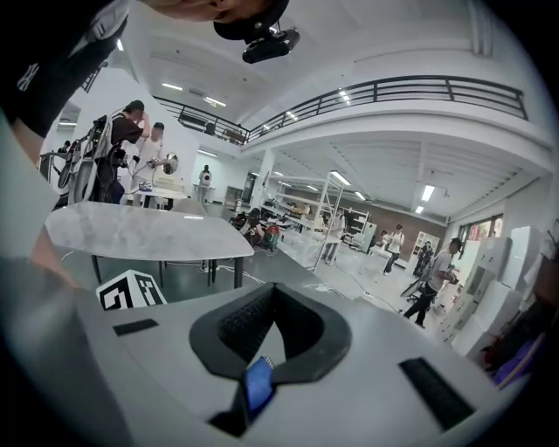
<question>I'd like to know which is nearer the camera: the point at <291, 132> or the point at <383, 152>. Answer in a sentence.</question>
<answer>Pretty sure it's the point at <383, 152>.</answer>
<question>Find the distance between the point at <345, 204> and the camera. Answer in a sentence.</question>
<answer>It's about 6.83 metres away.</answer>
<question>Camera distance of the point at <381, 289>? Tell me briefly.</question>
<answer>2.47 metres or so.</answer>
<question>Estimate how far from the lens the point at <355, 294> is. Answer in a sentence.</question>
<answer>The depth is 2.10 metres.</answer>
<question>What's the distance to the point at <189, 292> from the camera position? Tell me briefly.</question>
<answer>1.01 metres.</answer>
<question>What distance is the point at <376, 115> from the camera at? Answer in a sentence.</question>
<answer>The depth is 1.34 metres.</answer>
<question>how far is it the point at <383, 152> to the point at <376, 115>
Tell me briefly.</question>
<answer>1.15 metres or so.</answer>
